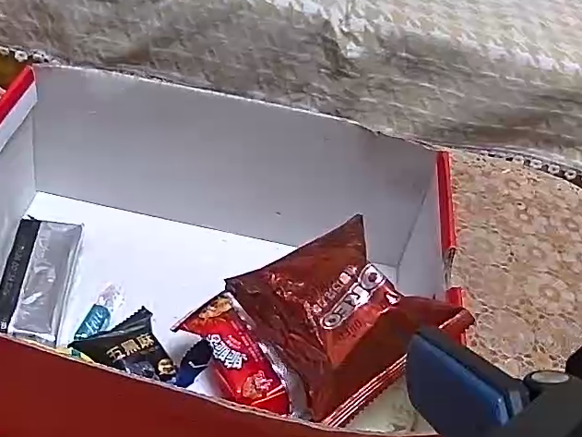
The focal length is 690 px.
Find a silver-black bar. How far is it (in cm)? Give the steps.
Location: (37, 280)
Endpoints: (3, 269), (70, 287)
Size in the image = sqrt((70 - 3)**2 + (287 - 269)**2) = 69 px
Actual size ~ 4.3 cm
Depth = focal length * actual size / size in the image = 690 * 4.3 / 69 = 43.0 cm
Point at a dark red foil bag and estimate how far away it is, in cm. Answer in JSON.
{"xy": [328, 303], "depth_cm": 30.3}
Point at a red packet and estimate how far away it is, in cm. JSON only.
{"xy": [241, 358], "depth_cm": 34.1}
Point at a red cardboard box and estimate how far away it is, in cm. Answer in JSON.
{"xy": [106, 409], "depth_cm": 28.9}
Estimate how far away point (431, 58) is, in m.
0.989
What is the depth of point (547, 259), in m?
0.504
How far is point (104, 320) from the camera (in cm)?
40.9
